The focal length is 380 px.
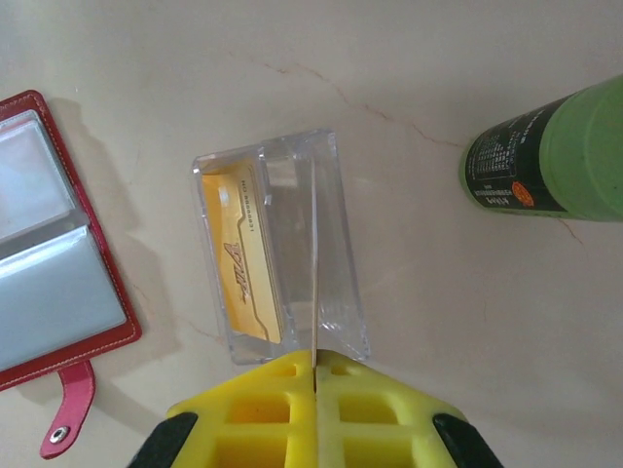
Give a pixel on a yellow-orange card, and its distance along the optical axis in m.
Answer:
(245, 255), 0.192 m

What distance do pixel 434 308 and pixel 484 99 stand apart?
124mm

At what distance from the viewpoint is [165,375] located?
0.237 metres

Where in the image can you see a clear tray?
[347,283]

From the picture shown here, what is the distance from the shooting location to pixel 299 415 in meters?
0.063

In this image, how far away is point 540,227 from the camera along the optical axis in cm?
22.2

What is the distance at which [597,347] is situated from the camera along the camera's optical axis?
229 millimetres

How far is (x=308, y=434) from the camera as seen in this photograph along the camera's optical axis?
5.7 centimetres

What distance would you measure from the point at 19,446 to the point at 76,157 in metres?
0.188

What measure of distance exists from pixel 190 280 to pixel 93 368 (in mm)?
84

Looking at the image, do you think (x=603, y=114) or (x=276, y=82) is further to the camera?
(x=276, y=82)

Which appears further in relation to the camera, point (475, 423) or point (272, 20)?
point (475, 423)

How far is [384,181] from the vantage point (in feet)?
0.729

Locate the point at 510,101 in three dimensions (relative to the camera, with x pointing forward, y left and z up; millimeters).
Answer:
(216, -114, 75)

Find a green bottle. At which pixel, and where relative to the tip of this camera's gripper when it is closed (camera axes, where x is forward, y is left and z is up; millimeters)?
(545, 146), offset (45, -85, 66)

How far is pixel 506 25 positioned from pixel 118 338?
0.946 ft

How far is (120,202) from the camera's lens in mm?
227

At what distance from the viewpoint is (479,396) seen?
0.766ft

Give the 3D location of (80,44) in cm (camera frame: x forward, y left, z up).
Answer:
(21.9, 13.2, 10.9)
